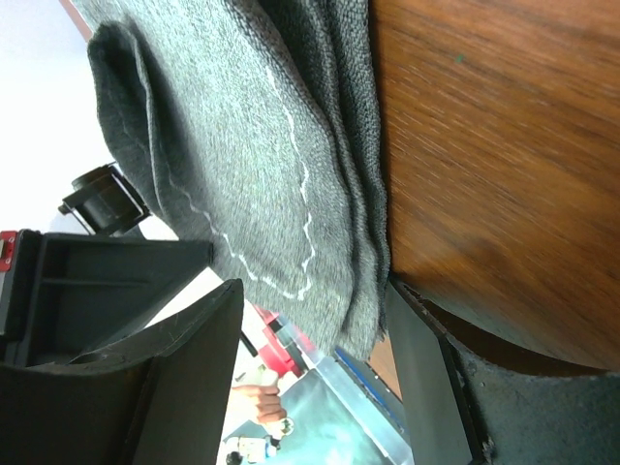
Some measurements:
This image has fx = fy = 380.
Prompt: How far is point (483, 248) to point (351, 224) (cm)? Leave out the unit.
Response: 4.4

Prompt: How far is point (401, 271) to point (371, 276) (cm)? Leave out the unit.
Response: 1.1

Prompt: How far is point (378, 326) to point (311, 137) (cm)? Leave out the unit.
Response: 8.9

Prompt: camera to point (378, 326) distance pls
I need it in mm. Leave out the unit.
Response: 159

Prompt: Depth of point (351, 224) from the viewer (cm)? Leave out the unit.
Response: 12.2

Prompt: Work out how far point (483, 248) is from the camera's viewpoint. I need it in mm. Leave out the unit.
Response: 89

